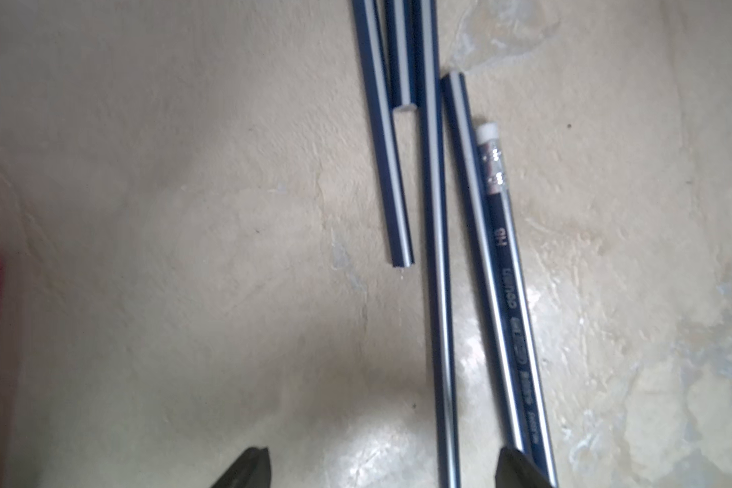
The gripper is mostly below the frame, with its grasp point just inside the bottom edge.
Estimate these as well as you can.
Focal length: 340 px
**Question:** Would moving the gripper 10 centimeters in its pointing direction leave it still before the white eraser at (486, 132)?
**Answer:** no

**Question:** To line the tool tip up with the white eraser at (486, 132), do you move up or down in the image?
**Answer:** up

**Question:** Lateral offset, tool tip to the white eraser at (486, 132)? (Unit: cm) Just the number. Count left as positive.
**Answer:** -2.8

